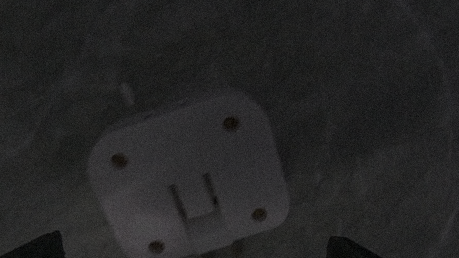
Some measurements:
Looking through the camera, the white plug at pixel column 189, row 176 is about 15.8 cm away.
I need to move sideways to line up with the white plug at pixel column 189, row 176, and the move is 0.3 cm to the left.
